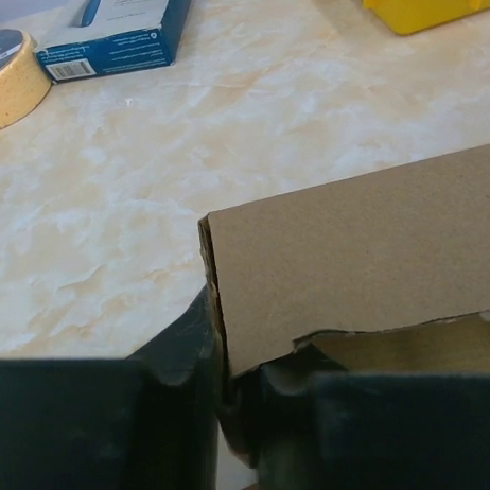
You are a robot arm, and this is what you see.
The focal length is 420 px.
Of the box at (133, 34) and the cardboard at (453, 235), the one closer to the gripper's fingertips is the cardboard.
